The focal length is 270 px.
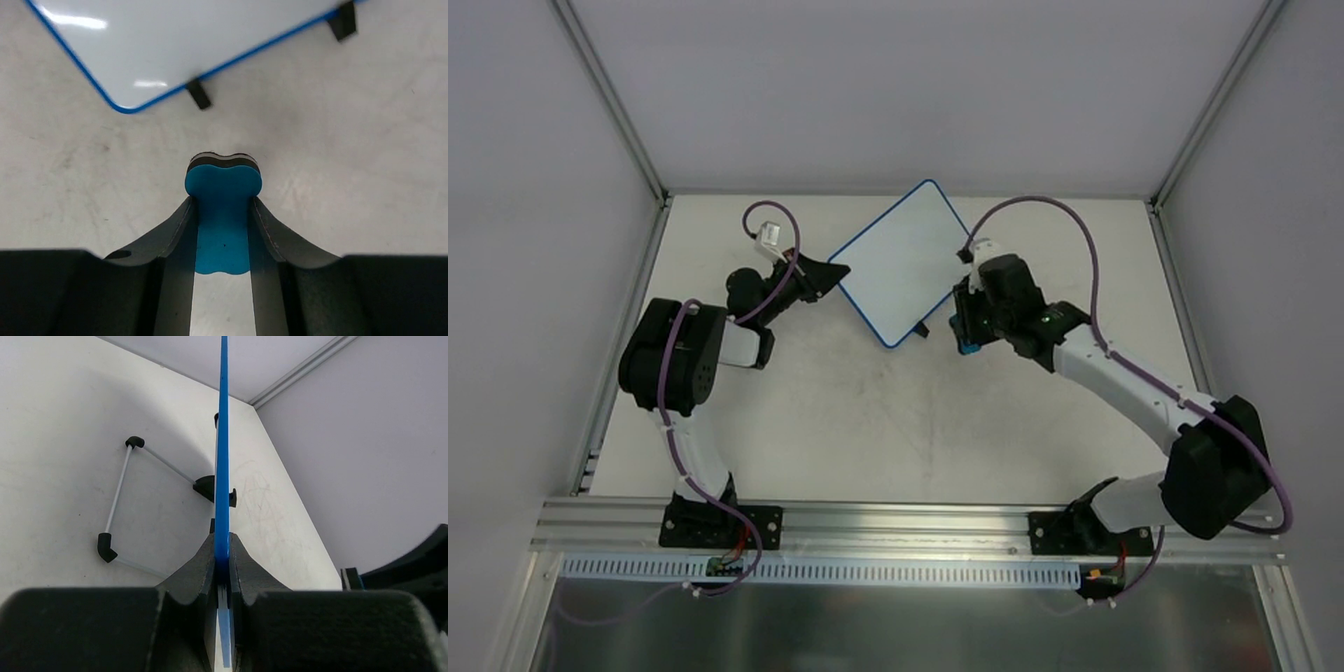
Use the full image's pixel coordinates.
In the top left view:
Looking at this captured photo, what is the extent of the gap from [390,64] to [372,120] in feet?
0.184

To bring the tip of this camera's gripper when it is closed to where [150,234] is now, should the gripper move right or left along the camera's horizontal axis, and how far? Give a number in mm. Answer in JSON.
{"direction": "left", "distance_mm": 24}

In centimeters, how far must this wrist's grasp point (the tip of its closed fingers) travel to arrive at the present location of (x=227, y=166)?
2.3

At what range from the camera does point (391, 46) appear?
265 millimetres

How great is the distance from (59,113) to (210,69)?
0.581ft

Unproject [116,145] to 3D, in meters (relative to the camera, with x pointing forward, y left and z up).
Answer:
(0.294, 0.117, 0.028)

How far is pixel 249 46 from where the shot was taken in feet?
0.822

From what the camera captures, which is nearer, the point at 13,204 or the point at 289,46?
the point at 289,46

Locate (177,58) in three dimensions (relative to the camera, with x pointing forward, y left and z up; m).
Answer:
(0.245, 0.043, 0.101)

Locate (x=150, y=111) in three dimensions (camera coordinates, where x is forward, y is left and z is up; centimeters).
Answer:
(28.9, 7.9, 6.4)

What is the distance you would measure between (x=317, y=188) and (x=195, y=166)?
0.586 ft

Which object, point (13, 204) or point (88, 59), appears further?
point (13, 204)

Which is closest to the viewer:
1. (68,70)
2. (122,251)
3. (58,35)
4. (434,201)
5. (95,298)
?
(95,298)

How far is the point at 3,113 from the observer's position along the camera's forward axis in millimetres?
304

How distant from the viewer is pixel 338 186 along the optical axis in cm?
27.5

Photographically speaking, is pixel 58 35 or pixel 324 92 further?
pixel 324 92

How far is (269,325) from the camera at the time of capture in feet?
0.259

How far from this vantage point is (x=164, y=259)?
67mm

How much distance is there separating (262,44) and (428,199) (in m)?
0.223

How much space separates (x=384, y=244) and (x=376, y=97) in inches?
5.81

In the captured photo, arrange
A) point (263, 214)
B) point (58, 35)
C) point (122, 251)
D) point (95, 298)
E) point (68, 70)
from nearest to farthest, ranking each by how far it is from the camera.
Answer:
point (95, 298) < point (122, 251) < point (263, 214) < point (58, 35) < point (68, 70)

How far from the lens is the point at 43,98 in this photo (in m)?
0.299

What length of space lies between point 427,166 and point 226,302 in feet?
0.818

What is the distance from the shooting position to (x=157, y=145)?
290 millimetres

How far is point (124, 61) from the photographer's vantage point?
237 millimetres

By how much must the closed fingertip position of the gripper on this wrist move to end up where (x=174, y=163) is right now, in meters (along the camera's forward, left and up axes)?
(0.140, 0.052, 0.026)

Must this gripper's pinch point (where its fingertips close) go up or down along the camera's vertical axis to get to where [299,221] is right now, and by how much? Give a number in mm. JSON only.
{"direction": "down", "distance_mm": 34}
